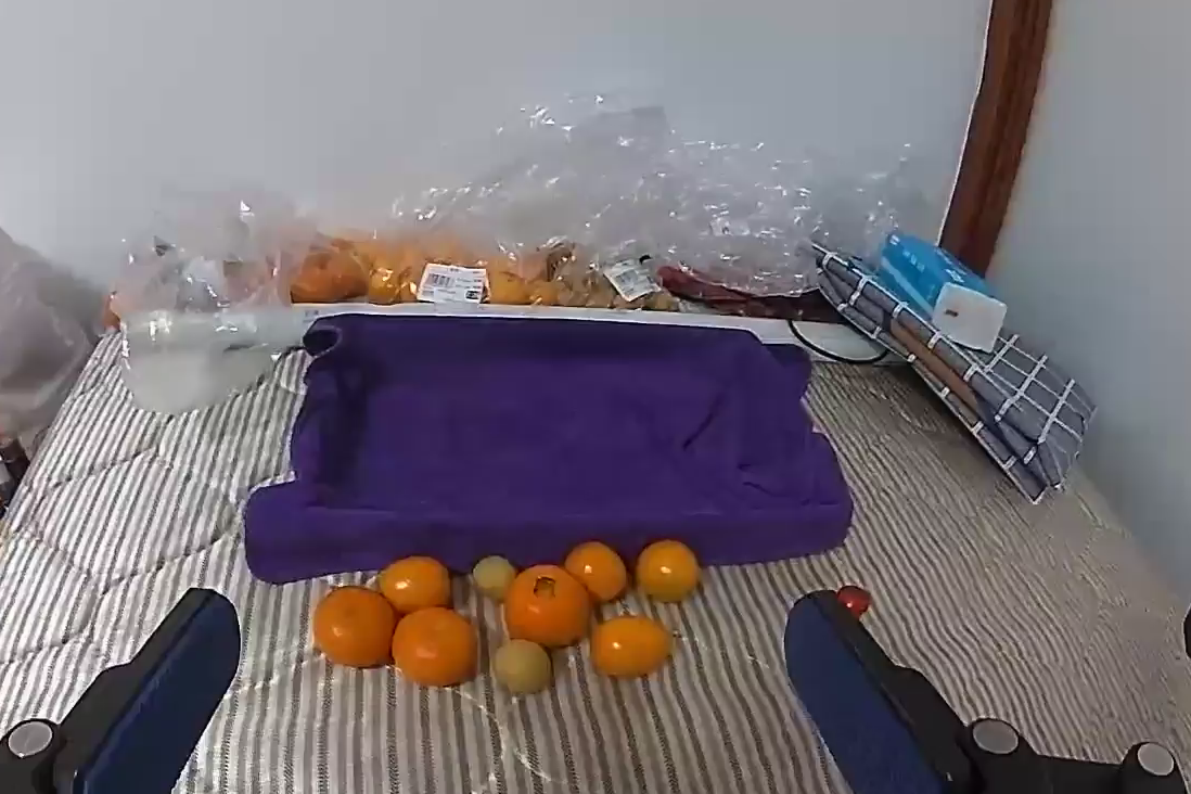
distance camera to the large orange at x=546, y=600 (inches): 12
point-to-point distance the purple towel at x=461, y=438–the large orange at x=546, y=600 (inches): 6
